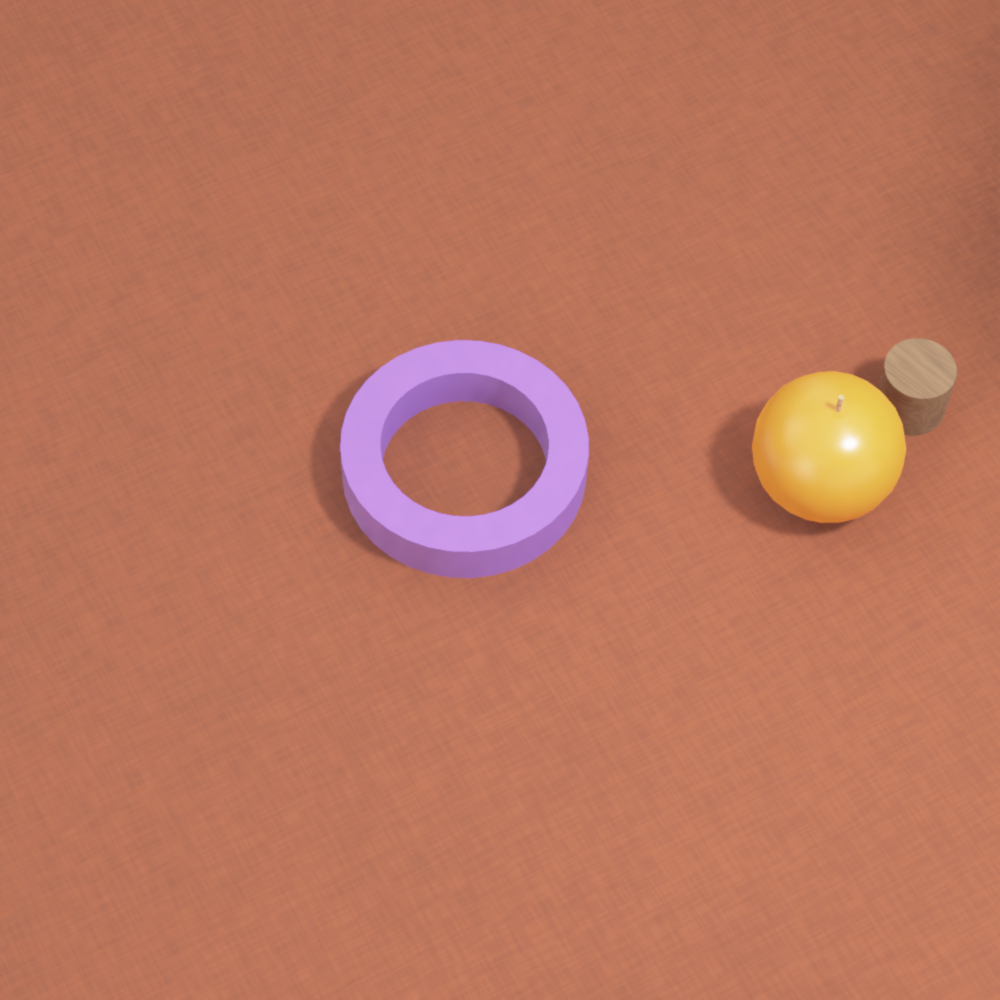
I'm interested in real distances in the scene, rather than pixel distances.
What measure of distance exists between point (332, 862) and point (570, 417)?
23.2cm

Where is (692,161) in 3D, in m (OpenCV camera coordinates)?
(0.095, -0.167, 1.265)

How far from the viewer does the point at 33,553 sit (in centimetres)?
114.6

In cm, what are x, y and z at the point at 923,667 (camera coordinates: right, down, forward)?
(18.6, 7.4, 112.6)

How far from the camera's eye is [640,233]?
124.2 cm

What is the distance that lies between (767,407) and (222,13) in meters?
0.373

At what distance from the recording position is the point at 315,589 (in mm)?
1140

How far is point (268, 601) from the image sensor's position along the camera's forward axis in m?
1.136

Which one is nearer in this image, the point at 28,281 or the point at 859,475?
the point at 859,475

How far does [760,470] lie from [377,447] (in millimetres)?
172

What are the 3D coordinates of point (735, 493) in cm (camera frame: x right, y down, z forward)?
(10.8, -0.3, 116.9)

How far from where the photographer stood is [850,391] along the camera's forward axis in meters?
1.125

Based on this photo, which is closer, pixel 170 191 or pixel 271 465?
pixel 271 465

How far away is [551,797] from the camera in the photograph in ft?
3.580

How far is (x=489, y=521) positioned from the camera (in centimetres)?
113.1

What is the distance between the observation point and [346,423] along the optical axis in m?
1.156

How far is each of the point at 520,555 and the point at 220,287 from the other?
8.16 inches

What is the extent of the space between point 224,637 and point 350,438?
106mm

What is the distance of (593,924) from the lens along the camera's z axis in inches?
41.83

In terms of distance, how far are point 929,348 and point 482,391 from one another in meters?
0.206

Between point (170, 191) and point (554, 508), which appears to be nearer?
point (554, 508)
